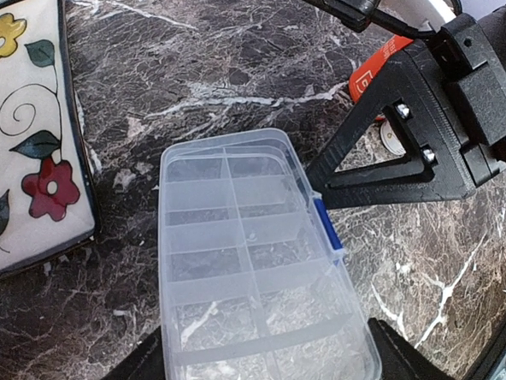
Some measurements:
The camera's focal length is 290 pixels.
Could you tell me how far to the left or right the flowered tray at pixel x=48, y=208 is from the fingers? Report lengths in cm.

13.1 cm left

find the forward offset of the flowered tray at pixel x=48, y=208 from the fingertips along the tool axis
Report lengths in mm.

about 58 mm

